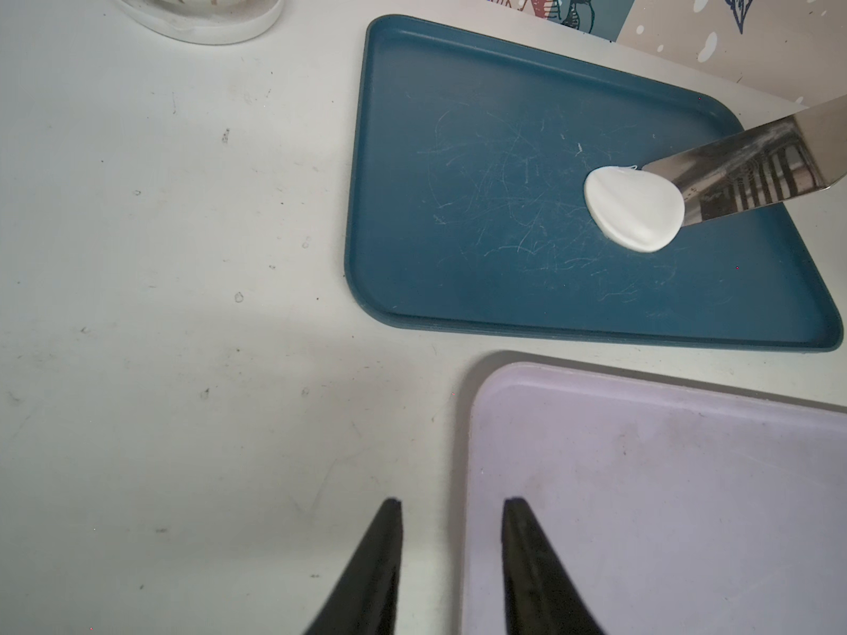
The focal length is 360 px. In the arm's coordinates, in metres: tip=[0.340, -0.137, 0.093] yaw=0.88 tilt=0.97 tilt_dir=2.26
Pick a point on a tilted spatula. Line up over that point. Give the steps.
Tilted spatula: at (765, 164)
Spot straight below the gripper: (407, 509)
Offset right in the picture: about 0.239 m
Offset up in the picture: about 0.205 m
Picture right, in the arm's axes = (cos(yaw), sin(yaw)) = (cos(0.88), sin(0.88)) = (0.637, 0.771)
Picture up, in the arm's axes = (-sin(yaw), cos(yaw)) = (-0.771, 0.637)
Move = offset right * picture right + offset up * picture up = 0.239 * (0.637, 0.771) + 0.205 * (-0.771, 0.637) = (-0.006, 0.315) m
Goal = tip + move = (0.340, -0.137) + (-0.006, 0.315) = (0.334, 0.178) m
Distance to move = sqrt((-0.006)^2 + 0.315^2) = 0.315 m
Already lined up (within 0.02 m)? 0.315 >= 0.02, so no
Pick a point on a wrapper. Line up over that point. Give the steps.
Wrapper: at (633, 207)
Spot straight below the gripper: (407, 509)
Offset right in the picture: about 0.160 m
Offset up in the picture: about 0.191 m
Picture right, in the arm's axes = (cos(yaw), sin(yaw)) = (cos(0.88), sin(0.88)) = (0.637, 0.771)
Picture up, in the arm's axes = (-sin(yaw), cos(yaw)) = (-0.771, 0.637)
Move = offset right * picture right + offset up * picture up = 0.160 * (0.637, 0.771) + 0.191 * (-0.771, 0.637) = (-0.045, 0.245) m
Goal = tip + move = (0.340, -0.137) + (-0.045, 0.245) = (0.295, 0.108) m
Distance to move = sqrt((-0.045)^2 + 0.245^2) = 0.249 m
Already lined up (within 0.02 m)? 0.249 >= 0.02, so no
